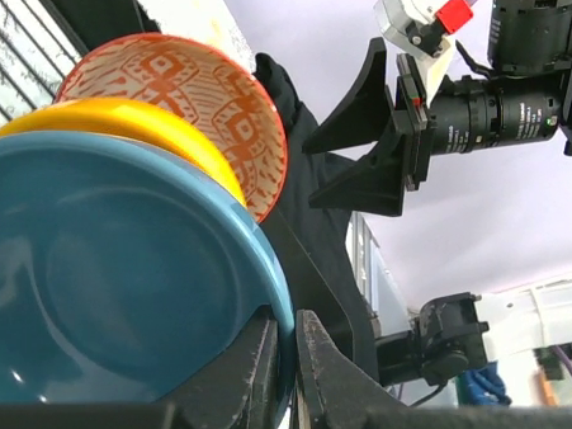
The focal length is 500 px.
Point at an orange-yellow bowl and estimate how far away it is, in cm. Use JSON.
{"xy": [127, 118], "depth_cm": 16.8}
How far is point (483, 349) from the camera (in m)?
0.55
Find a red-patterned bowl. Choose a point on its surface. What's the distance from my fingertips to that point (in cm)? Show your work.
Where the fingertips would meet: at (286, 317), depth ≈ 14.9 cm
Red-patterned bowl: at (175, 74), depth ≈ 26.7 cm
Forward = object depth - fingertip depth = 26.7 - 14.9 = 11.8 cm
Right of the fingertips ≈ -6.0 cm
Down from the fingertips ≈ -11.6 cm
Total distance = √(forward² + right² + down²) = √(11.8² + (-6.0)² + (-11.6)²) = 17.6 cm
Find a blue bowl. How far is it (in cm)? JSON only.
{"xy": [76, 265], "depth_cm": 16.1}
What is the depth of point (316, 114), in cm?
72.6
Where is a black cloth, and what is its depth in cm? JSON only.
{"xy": [318, 230], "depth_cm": 57.2}
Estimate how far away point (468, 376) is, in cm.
130.0
